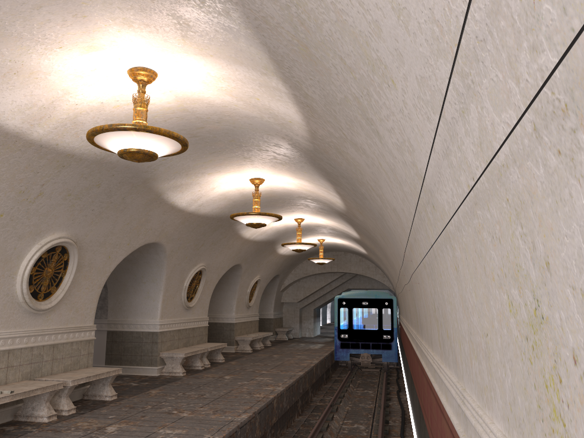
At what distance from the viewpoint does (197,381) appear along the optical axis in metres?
11.0

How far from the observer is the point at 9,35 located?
14.9ft

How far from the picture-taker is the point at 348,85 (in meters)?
3.07

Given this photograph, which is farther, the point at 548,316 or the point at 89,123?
the point at 89,123

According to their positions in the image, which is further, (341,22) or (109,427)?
(109,427)

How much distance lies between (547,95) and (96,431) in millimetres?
7191

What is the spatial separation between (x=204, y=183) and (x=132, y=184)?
5.58 ft

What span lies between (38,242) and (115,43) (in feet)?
12.5

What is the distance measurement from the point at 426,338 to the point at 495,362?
3.79 metres

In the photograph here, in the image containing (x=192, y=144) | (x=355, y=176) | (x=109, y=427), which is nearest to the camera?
(x=355, y=176)

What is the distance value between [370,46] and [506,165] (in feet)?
3.86

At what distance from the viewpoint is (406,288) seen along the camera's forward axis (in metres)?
8.99

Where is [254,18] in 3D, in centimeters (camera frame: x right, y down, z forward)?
(-25, -133, 351)

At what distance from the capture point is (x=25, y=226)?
23.3 ft

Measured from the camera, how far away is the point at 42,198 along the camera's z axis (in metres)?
7.05

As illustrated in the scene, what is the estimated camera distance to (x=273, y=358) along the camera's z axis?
618 inches

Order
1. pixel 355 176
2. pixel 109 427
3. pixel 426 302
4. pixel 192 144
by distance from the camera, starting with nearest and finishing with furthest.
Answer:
pixel 426 302
pixel 355 176
pixel 109 427
pixel 192 144

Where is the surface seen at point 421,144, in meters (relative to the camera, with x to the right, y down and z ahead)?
(0.53, -0.30, 2.15)

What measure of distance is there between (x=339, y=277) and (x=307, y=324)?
10.00ft

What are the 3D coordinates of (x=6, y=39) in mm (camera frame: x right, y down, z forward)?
(-2483, -1561, 4565)

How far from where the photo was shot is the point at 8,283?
23.5ft

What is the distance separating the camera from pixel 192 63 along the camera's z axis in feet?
16.8

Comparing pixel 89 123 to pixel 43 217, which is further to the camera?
pixel 43 217
